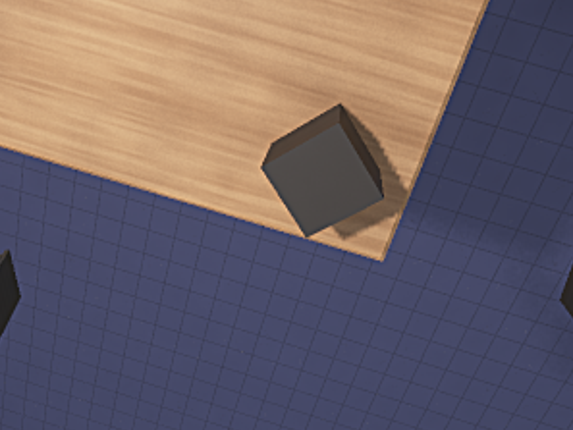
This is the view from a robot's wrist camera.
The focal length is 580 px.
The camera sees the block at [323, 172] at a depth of 7.7 inches.
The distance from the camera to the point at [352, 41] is 8.2 inches.
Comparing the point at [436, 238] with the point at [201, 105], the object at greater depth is the point at [436, 238].
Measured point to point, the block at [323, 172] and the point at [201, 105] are 2.3 inches apart.
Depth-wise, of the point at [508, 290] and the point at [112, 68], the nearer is the point at [112, 68].
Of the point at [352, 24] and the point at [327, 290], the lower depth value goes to the point at [352, 24].
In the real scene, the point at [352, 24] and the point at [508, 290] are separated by 38.2 inches, point to point.
